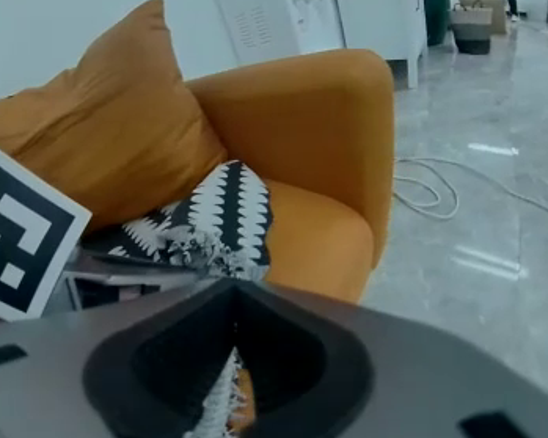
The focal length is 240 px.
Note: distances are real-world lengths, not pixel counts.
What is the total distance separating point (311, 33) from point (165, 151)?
63.6 cm

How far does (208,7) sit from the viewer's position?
58.9cm

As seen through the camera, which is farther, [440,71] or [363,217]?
[440,71]

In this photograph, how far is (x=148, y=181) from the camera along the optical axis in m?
0.327

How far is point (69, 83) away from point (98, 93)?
0.280ft

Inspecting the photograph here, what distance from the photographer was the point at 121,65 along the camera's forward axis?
250 mm

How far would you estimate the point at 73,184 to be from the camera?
285mm

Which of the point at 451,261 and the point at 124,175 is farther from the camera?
the point at 451,261

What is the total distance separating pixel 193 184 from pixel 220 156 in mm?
67

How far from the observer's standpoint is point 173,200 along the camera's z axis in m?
0.373

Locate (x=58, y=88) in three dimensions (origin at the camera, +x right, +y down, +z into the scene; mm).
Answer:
(-351, -196, 253)

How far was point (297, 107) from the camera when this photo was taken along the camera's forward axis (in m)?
0.261

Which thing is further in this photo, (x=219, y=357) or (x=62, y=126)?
(x=62, y=126)

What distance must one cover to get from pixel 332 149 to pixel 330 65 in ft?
0.328

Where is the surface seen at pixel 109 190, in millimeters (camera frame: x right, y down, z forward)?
(-250, -34, 310)

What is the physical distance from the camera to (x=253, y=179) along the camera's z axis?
361 millimetres

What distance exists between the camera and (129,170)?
0.304 metres

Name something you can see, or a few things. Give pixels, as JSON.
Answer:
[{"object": "patterned fabric", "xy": [214, 416]}]
